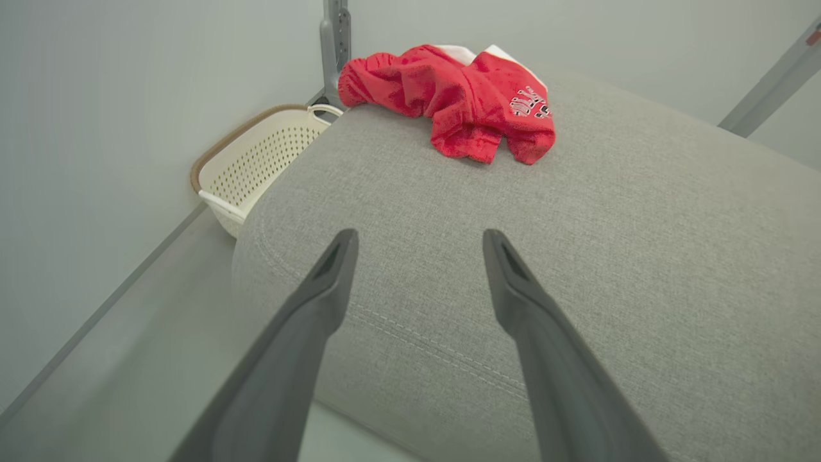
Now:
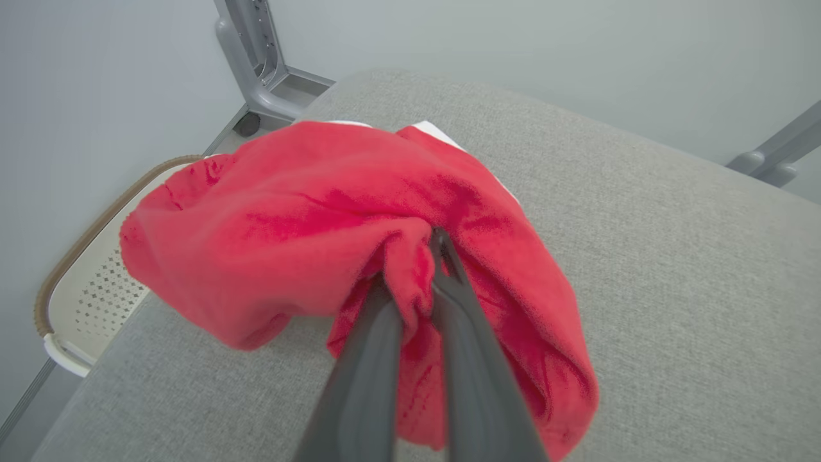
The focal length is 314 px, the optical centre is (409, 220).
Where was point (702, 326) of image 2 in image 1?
[655, 143]
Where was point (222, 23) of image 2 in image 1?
[325, 22]
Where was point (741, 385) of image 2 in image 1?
[678, 164]
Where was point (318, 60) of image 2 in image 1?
hidden
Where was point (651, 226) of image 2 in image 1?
[626, 109]
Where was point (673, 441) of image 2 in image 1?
[642, 173]
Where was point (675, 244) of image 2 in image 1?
[640, 117]
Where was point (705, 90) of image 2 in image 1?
[668, 88]
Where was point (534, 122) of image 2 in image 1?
[556, 67]
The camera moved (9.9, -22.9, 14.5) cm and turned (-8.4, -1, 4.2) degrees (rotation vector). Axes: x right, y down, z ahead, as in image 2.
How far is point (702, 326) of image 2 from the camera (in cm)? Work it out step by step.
Match in image 1: (655, 143)
Lens distortion: too large to triangulate
Depth by eye ≈ 19.0 cm
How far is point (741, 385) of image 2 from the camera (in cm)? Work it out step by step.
Match in image 1: (678, 164)
Lens distortion: too large to triangulate
Depth by eye ≈ 17.3 cm
